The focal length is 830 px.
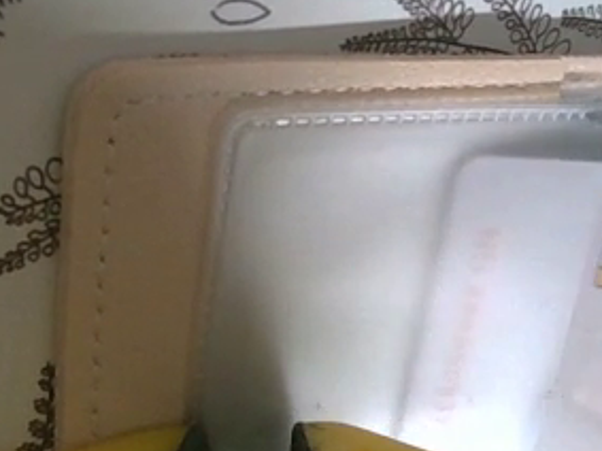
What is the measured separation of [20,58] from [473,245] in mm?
57

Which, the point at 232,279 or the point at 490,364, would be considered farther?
the point at 490,364

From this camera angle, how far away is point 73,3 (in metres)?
0.07

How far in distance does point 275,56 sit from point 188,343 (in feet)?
0.10

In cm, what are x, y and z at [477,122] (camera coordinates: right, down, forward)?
(2.0, -1.2, 9.5)

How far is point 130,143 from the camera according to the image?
75 mm

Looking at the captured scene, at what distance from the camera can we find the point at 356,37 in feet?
0.28

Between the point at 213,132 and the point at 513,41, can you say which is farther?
the point at 513,41

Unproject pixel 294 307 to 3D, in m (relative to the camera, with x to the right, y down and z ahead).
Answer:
(-0.001, 0.009, 0.092)

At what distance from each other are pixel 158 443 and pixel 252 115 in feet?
0.11

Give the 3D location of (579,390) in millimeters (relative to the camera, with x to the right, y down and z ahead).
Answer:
(37, 22, 118)

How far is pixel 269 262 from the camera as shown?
0.288ft

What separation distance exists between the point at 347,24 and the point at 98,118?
29 mm

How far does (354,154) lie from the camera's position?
8.8 cm

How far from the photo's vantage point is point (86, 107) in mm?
72

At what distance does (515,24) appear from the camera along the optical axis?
100mm

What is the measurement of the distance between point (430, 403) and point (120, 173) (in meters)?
0.05

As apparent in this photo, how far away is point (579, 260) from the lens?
10.8 cm

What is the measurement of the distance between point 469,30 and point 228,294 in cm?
4.1

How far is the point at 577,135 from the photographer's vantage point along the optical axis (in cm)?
10.4
